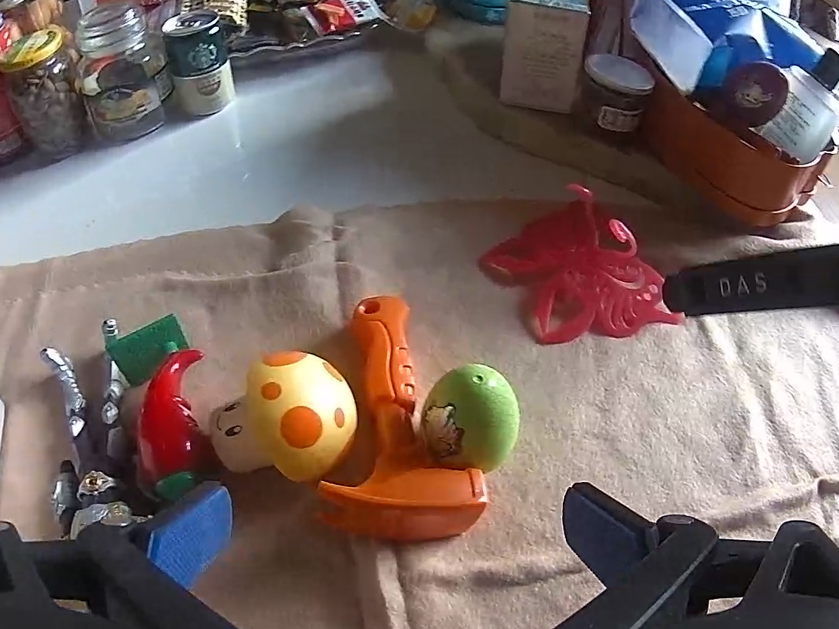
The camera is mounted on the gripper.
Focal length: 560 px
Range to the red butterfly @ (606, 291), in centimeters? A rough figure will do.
Maybe 34 centimeters.

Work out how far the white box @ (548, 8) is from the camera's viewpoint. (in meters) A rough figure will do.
It's about 0.34 meters away.

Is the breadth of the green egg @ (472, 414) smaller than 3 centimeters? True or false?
False.

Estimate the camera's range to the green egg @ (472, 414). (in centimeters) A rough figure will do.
About 24 centimeters.

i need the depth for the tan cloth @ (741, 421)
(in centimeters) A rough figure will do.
30 centimeters, roughly.

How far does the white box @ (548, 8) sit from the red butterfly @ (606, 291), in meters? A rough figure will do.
Around 0.21 meters.

